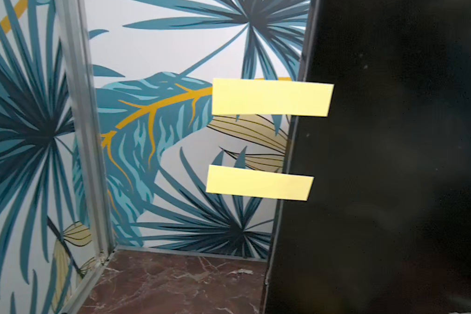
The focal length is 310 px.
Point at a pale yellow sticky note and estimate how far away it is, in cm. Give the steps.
Pixel: (263, 97)
Opposite edges: (212, 97), (330, 99)
Apparent size = √((330 − 212)² + (99 − 97)²) = 118 px
True size ≈ 7.4 cm
Distance from the camera = focal length × true size ÷ apparent size = 310 × 7.4 ÷ 118 = 19.4 cm
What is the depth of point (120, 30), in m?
0.555
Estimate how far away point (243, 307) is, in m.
0.609
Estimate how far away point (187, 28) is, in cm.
55.7
